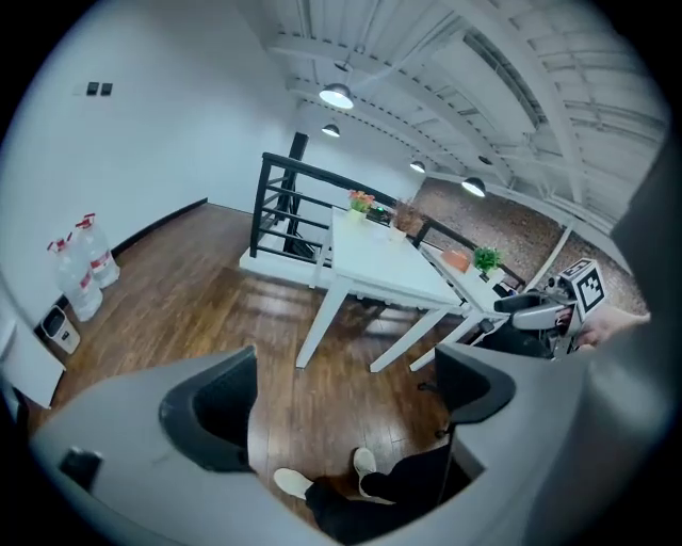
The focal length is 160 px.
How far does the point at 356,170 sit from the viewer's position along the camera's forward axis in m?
5.288

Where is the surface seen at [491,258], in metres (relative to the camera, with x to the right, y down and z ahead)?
(1.047, -0.091, 0.898)

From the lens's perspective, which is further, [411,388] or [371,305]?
[371,305]

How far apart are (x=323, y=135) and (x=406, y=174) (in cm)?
345.1

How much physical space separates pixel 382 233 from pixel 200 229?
2.185 metres

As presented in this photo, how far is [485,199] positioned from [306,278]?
5515 millimetres

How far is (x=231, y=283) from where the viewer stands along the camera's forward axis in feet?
4.046

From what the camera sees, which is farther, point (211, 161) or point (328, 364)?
point (211, 161)

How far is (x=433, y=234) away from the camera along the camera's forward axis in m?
5.422

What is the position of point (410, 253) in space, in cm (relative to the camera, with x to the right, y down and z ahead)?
(41.2, -11.2, 94.2)

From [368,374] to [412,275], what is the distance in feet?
2.682

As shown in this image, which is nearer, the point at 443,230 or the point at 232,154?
the point at 443,230

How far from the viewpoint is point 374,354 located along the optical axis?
1.196m

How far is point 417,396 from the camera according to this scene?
97.5 cm

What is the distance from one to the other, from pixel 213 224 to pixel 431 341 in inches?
121.91

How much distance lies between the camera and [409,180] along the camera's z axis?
575.7cm

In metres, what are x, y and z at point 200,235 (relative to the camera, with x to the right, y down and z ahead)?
(-1.731, -0.440, 1.543)

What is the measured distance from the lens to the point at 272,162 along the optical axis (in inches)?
39.46

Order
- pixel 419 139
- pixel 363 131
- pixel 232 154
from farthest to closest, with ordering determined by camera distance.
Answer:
pixel 363 131, pixel 419 139, pixel 232 154

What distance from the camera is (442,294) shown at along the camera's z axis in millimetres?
629

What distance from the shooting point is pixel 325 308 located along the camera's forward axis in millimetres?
611

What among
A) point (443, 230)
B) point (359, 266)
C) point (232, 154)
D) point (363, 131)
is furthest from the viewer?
point (363, 131)

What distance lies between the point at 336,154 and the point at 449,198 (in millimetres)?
4397
